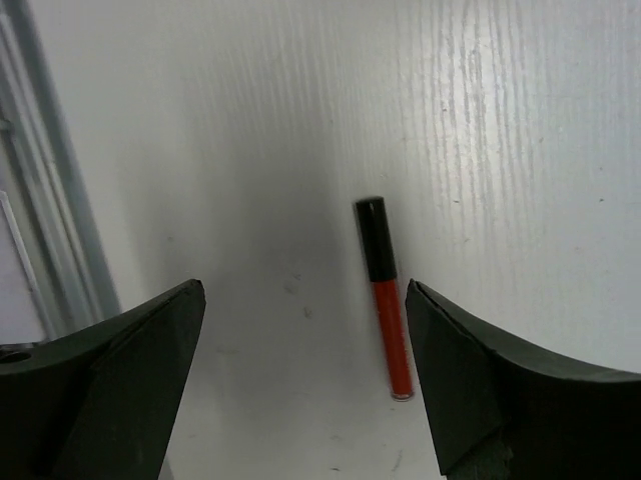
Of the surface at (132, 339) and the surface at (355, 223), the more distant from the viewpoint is the surface at (355, 223).
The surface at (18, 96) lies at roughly 7.6 inches from the camera.
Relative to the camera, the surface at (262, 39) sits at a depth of 6.7 inches.
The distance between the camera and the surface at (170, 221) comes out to 7.9 inches.
